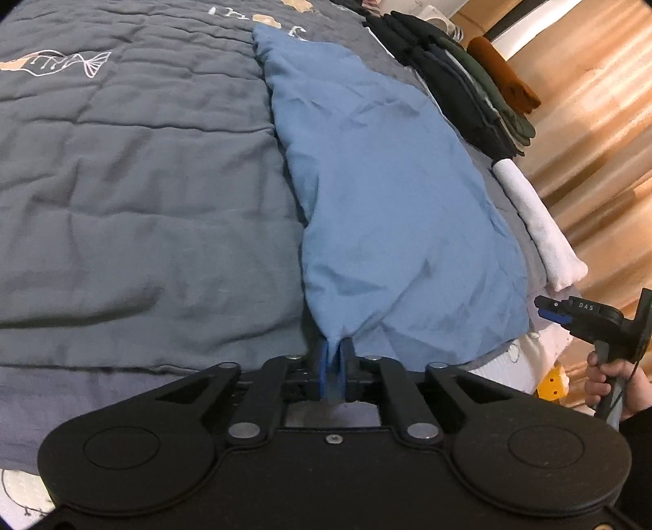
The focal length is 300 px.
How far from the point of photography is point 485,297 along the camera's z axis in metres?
0.275

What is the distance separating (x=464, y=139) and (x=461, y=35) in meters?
1.528

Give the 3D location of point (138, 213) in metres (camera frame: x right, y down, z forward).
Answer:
(-0.114, -0.032, 0.149)

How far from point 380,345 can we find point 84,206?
19.7 centimetres

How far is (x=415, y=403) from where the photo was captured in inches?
2.85

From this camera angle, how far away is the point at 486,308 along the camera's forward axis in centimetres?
27.0

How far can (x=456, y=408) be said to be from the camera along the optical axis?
69 mm

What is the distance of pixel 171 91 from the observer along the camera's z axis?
205 millimetres

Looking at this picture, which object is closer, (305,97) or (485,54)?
(305,97)

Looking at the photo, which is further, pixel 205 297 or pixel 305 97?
pixel 305 97

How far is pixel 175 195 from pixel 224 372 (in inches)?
5.05

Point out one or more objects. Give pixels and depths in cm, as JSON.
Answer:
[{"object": "bed", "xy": [134, 171], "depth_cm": 15.7}, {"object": "blue garment", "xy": [391, 195], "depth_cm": 25.4}, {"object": "matt quilted bedspread", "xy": [134, 195], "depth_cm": 15.1}]

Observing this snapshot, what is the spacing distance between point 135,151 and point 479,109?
0.710 meters

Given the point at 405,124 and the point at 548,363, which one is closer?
the point at 405,124

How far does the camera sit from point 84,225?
124 millimetres

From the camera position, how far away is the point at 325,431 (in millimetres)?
61

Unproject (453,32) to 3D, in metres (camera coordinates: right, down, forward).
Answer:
(0.764, -1.532, 1.420)

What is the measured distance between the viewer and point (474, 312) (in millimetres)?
256
